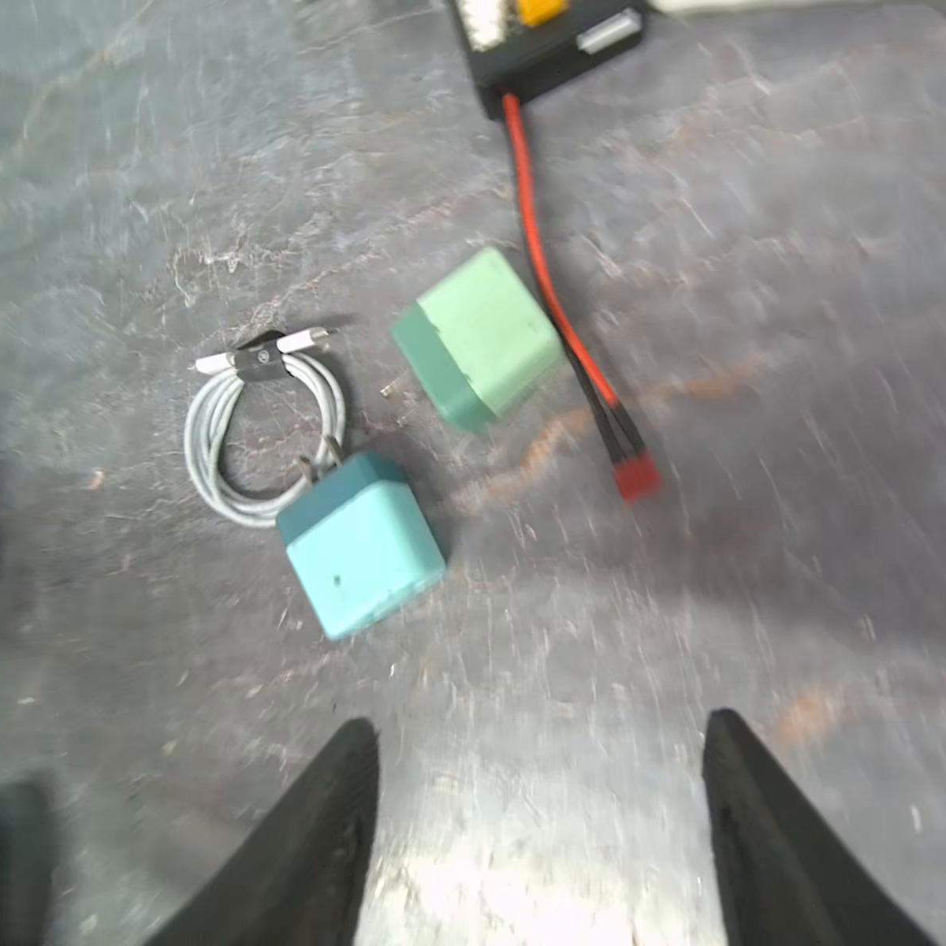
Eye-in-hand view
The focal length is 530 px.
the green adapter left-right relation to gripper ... Left.
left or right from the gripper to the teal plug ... Left.
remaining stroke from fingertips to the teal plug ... 78 millimetres.
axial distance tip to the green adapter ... 108 millimetres.
